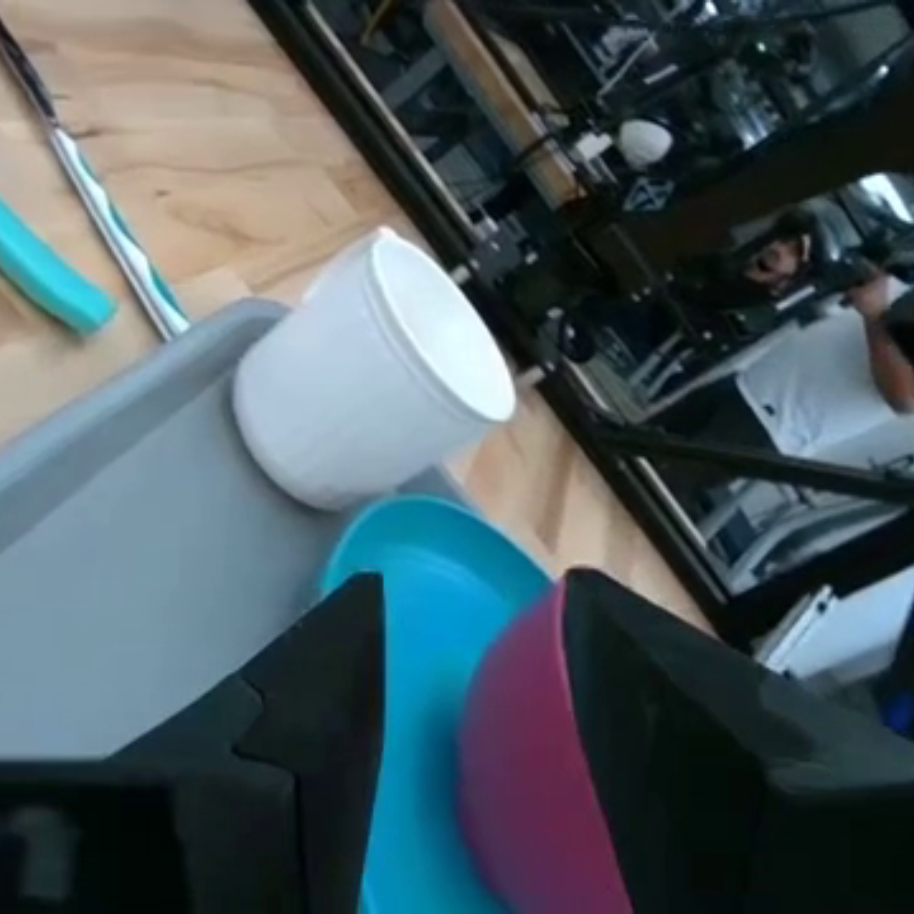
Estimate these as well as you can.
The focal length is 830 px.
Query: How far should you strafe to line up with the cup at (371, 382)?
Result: Left by 2.4 cm.
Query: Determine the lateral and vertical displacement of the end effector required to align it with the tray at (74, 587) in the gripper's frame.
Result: Left by 10.6 cm; down by 5.8 cm.
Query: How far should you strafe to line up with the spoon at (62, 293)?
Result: Left by 12.9 cm.
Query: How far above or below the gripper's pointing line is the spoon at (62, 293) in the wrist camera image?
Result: Up by 1.5 cm.
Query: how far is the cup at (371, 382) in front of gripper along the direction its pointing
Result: 19.0 cm.
